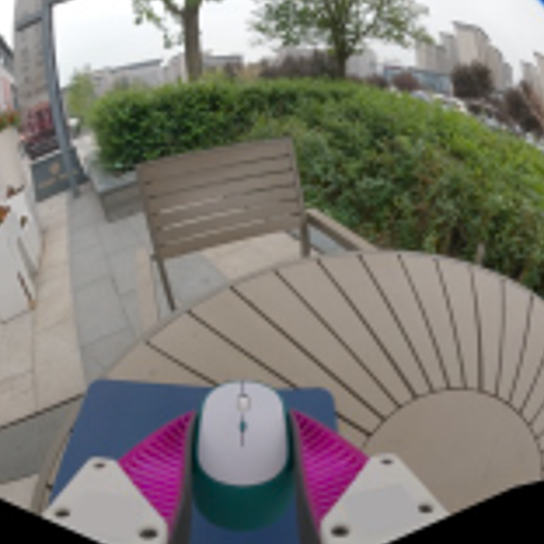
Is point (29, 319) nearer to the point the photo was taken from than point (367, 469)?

No

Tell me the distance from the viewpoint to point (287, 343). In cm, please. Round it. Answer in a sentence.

From where the picture was taken, point (287, 343) is about 33cm away.

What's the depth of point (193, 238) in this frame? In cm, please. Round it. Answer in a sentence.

Point (193, 238) lies at roughly 83cm from the camera.

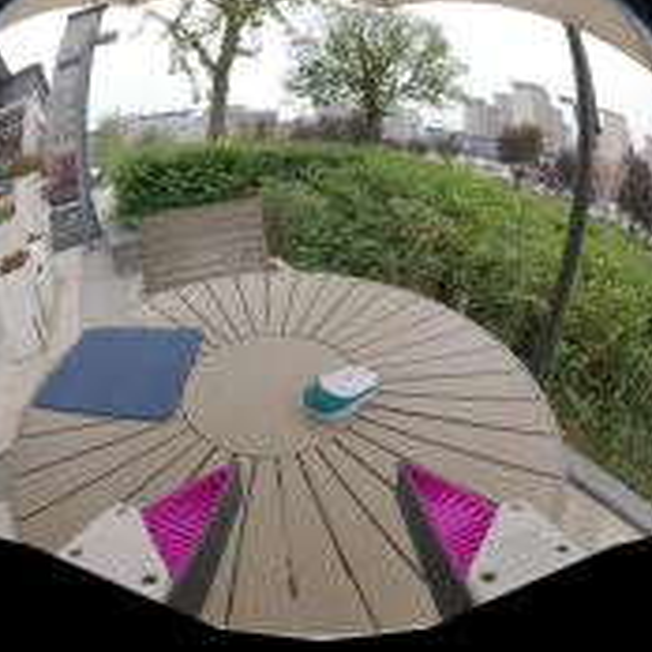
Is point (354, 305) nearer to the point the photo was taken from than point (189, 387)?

No

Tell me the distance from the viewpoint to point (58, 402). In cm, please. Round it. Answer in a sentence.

From where the picture was taken, point (58, 402) is about 34cm away.

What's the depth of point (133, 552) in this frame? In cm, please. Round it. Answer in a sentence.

Point (133, 552) lies at roughly 7cm from the camera.

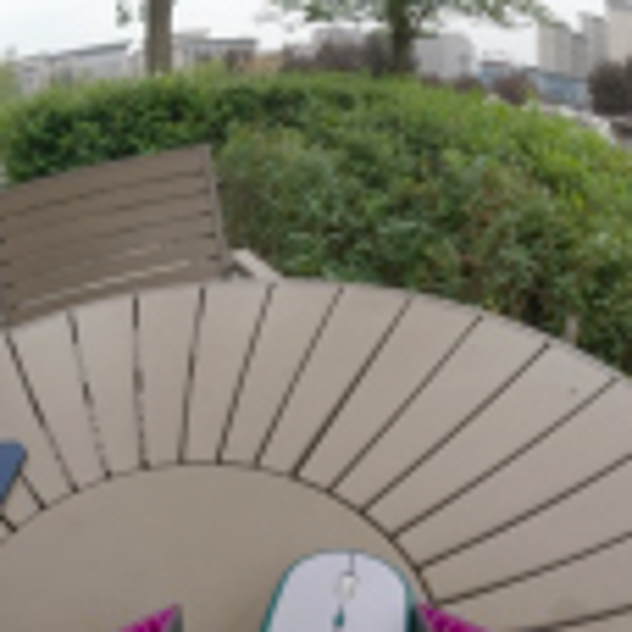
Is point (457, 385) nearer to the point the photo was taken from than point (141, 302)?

Yes

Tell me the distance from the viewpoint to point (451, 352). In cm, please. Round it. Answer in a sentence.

From where the picture was taken, point (451, 352) is about 39cm away.

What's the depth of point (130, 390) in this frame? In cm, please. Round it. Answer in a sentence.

Point (130, 390) lies at roughly 33cm from the camera.

